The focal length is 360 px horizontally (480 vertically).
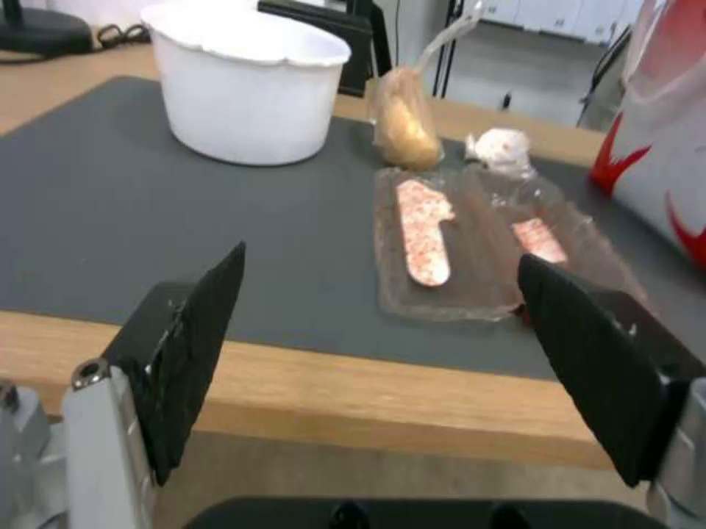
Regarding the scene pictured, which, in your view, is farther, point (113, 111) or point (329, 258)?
point (113, 111)

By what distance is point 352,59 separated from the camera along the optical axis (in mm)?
640

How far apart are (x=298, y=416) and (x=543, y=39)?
338.1 cm

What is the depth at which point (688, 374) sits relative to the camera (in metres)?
0.072

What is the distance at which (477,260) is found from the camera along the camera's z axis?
0.324 m

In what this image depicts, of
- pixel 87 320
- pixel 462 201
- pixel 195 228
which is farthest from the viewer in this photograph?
pixel 462 201

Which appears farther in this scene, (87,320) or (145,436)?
(87,320)

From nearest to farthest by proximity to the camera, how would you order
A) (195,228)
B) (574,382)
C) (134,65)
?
(574,382) < (195,228) < (134,65)

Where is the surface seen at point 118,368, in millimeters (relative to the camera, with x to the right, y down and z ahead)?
(-50, 16, 76)

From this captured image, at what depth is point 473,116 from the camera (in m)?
0.712

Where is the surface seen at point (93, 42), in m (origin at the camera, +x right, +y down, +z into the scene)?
(-0.441, -0.285, 0.596)

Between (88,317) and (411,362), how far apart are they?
202 millimetres

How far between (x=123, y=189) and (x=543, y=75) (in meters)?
3.398

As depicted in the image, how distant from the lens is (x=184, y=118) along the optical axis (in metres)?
0.369

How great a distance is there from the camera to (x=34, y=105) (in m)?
0.408

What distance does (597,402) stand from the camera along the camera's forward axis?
0.090 meters

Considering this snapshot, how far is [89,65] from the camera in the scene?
1.780ft

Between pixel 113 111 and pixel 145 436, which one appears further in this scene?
pixel 113 111

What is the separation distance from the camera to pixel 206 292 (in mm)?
100

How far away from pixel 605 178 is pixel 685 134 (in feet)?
0.479

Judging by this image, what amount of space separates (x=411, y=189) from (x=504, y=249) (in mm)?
109

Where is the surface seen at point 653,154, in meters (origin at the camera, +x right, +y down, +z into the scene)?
(0.364, -0.102, 0.428)

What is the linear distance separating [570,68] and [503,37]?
2.104ft
